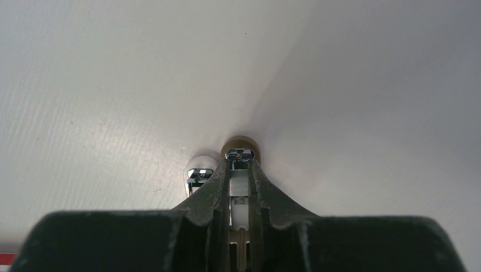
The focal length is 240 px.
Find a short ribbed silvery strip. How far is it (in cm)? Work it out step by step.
Pixel: (239, 185)
Edge pixels: (238, 170), (238, 196)
Size in pixels = 196 - 170 = 26 px
True size ≈ 1.7 cm
Depth = focal length × true size / size in pixels = 240 × 1.7 / 26 = 15.7 cm
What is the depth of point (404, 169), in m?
0.168
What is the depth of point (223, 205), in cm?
8.3
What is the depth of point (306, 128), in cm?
16.4
